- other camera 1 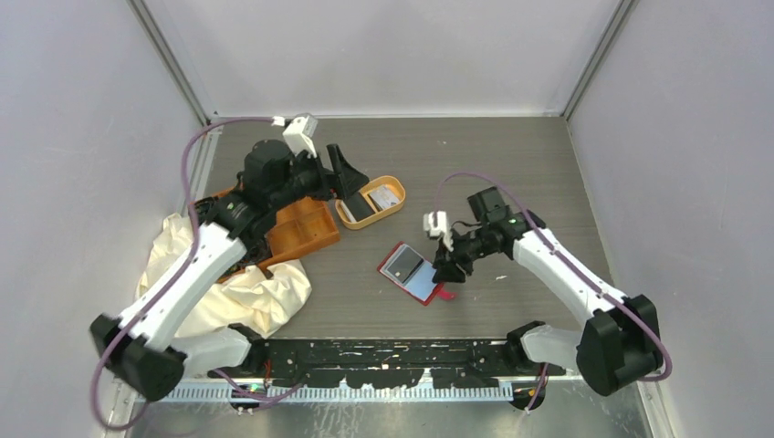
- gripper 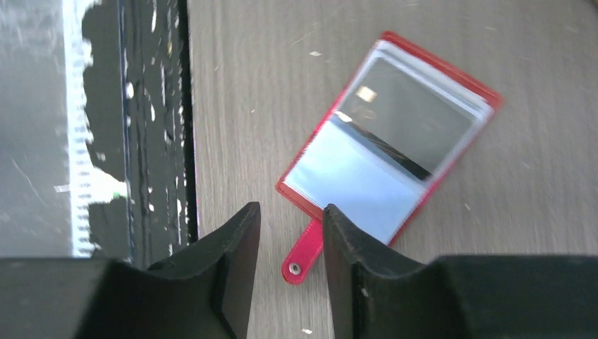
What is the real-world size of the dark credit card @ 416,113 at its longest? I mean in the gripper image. ~8.3 centimeters
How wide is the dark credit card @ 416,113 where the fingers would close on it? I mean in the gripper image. ~5.6 centimeters
